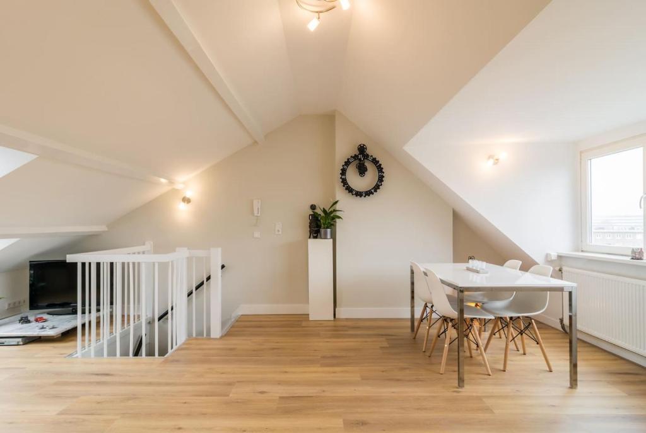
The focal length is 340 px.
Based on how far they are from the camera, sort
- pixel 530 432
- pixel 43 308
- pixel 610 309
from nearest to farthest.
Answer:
pixel 530 432 → pixel 610 309 → pixel 43 308

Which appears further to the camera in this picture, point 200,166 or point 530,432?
point 200,166

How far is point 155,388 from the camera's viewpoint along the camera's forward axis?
101 inches

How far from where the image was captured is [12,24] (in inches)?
62.5

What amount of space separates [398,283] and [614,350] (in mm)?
2279

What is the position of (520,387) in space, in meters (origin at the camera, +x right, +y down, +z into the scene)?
(1.50, 1.31, 2.59)

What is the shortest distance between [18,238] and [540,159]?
19.1ft

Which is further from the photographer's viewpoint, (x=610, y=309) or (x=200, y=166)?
(x=200, y=166)

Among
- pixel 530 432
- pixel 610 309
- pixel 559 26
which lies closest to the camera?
pixel 559 26

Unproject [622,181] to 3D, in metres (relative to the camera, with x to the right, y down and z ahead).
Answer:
(2.98, -0.34, 3.38)

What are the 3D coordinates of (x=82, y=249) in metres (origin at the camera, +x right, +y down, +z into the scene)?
(-3.36, 0.46, 4.77)

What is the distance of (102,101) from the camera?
2.36 metres

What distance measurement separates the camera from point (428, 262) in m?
4.67

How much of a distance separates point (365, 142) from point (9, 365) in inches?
176

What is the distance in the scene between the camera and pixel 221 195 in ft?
16.3

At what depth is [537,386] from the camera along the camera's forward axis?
2.62m

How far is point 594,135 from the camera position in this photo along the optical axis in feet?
12.0

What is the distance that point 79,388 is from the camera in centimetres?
257

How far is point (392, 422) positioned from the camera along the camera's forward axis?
7.03 ft

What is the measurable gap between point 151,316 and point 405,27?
4625 mm

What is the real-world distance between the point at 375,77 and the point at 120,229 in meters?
4.07

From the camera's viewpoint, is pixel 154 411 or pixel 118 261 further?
pixel 118 261

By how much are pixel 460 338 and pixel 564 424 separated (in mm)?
747
